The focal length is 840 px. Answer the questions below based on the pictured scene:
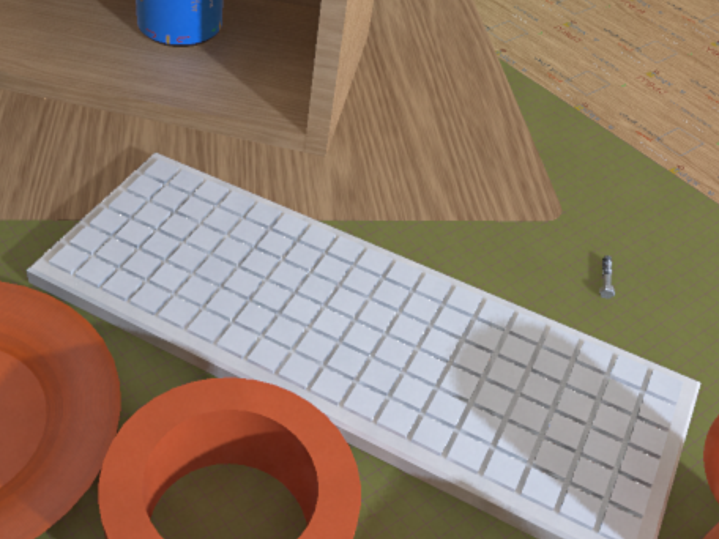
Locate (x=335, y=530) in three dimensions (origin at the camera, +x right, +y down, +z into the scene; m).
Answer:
(-0.010, 0.109, 0.347)

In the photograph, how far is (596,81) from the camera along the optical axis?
7.945 ft

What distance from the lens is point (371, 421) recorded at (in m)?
0.427

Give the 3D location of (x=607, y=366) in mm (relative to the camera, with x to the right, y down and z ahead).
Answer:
(133, 53, 472)

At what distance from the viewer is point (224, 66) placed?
628mm

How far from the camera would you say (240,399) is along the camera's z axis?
15.16 inches

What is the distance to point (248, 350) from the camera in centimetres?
44.7

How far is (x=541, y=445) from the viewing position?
430 millimetres

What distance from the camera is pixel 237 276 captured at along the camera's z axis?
0.480m

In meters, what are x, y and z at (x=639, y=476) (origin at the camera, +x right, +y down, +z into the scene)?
(0.135, 0.102, 0.425)

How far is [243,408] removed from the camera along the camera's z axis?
0.382m

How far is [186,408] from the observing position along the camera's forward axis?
1.237 feet
